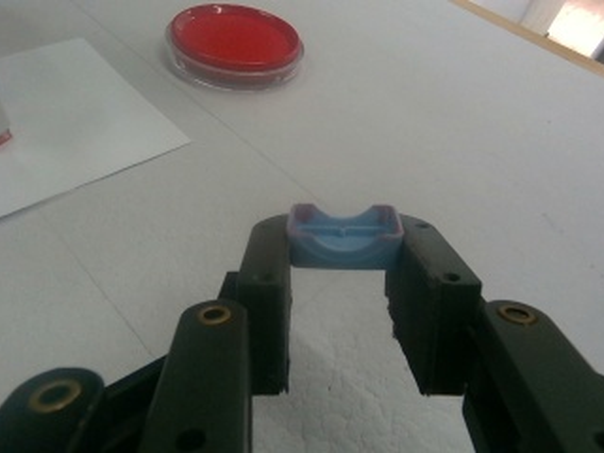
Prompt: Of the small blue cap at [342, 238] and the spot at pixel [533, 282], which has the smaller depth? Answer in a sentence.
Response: Weighing the small blue cap at [342, 238] against the spot at pixel [533, 282] for camera distance, the nearer is the small blue cap at [342, 238].

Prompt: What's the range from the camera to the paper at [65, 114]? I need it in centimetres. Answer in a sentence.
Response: The picture puts the paper at [65, 114] at a depth of 19.0 centimetres.

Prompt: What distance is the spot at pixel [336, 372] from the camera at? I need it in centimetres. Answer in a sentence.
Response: As far as I can tell, the spot at pixel [336, 372] is 13.2 centimetres from the camera.

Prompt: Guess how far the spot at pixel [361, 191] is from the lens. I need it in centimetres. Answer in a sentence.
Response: The camera is separated from the spot at pixel [361, 191] by 19.0 centimetres.

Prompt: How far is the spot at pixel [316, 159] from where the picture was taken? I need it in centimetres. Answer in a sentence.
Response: In camera coordinates, the spot at pixel [316, 159] has a depth of 20.0 centimetres.

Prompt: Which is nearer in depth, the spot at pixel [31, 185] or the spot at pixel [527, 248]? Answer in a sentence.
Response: In the depth comparison of the spot at pixel [31, 185] and the spot at pixel [527, 248], the closer one is the spot at pixel [31, 185].

